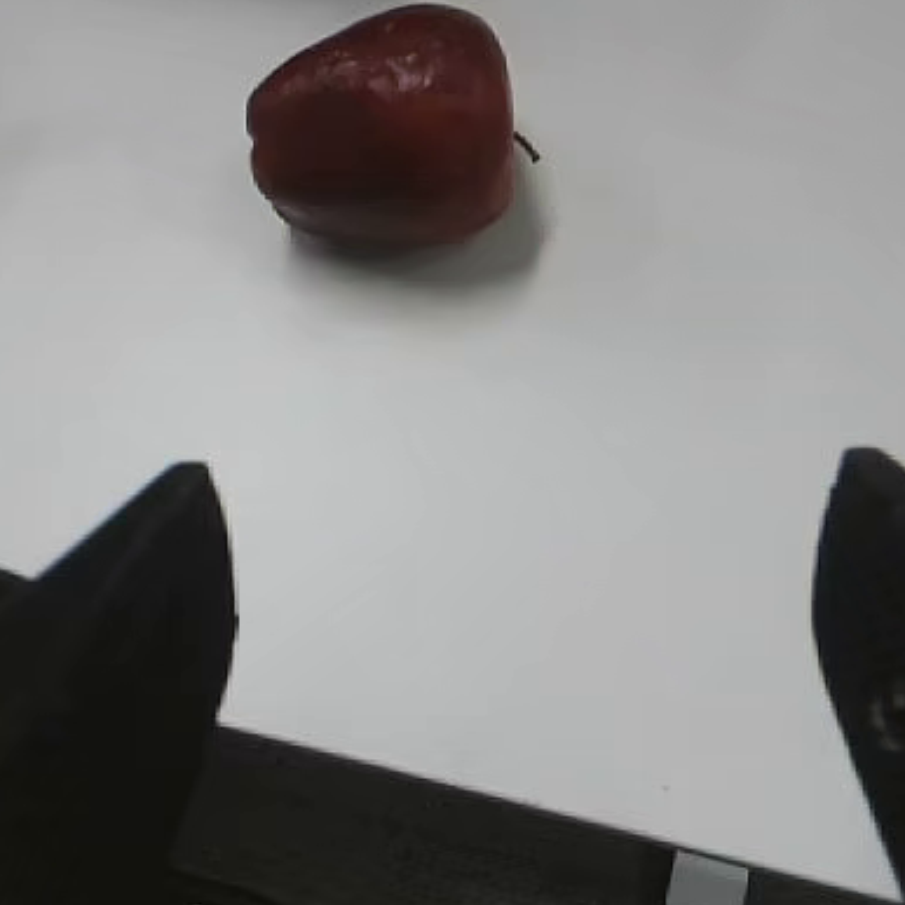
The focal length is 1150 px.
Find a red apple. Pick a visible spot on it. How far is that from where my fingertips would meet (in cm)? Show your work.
Where the fingertips would meet: pixel (533, 554), depth ~ 12.1 cm
Red apple: pixel (383, 125), depth ~ 32.1 cm
Forward = object depth - fingertip depth = 32.1 - 12.1 = 20.0 cm
Right of the fingertips ~ -4.4 cm
Down from the fingertips ~ -7.8 cm
Straight-line distance = sqrt(forward**2 + right**2 + down**2) = sqrt(20.0**2 + (-4.4)**2 + (-7.8)**2) = 21.9 cm
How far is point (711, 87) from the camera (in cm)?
40.8
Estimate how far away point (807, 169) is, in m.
0.39
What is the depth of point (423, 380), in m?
0.35
